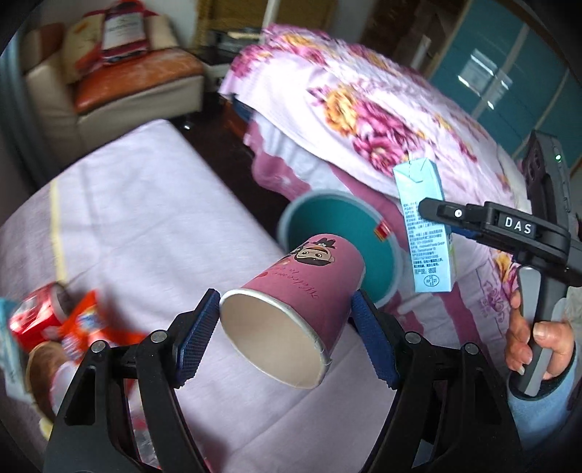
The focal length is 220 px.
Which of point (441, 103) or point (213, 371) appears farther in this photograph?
point (441, 103)

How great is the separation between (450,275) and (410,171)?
10.0 centimetres

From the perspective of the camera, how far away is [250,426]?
0.156m

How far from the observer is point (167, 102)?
81.2cm

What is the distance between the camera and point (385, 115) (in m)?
0.406

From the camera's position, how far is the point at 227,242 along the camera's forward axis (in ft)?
0.832

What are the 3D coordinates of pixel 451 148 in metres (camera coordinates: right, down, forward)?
(0.409, -0.218, 0.403)

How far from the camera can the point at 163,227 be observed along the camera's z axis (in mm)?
242

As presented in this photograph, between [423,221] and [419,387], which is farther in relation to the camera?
[423,221]

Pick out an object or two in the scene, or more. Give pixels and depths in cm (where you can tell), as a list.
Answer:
- orange snack wrapper (85, 323)
- pale lilac bedsheet (145, 218): 24.2 cm
- crushed red drink can (35, 317)
- orange seat cushion (138, 76): 63.0 cm
- pink floral quilt (363, 109): 40.8 cm

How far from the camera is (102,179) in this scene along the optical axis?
0.251m

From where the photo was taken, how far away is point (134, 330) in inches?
6.88

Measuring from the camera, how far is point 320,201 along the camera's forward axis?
1.389 feet

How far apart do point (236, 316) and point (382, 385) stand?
0.215m

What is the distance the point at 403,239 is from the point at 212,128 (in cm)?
116.1

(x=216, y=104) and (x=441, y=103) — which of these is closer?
(x=441, y=103)

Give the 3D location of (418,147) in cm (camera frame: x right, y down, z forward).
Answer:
(28.3, -19.0, 38.4)

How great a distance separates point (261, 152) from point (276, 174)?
8.5 centimetres
